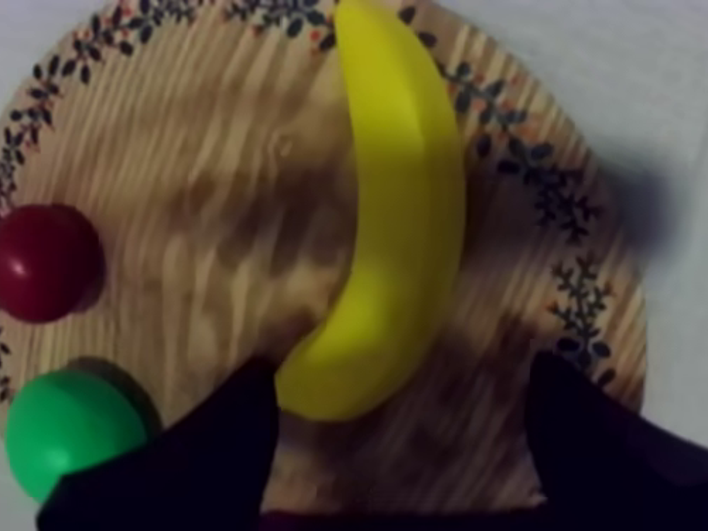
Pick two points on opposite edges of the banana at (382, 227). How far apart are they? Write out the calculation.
Actual span ≈ 13.6 cm
Opposite edges: (352, 418), (413, 33)
Apparent span = sqrt((413 - 352)^2 + (418 - 33)^2) = 390 px
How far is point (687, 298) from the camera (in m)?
0.195
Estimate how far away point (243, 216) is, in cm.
21.7
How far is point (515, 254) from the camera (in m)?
0.204
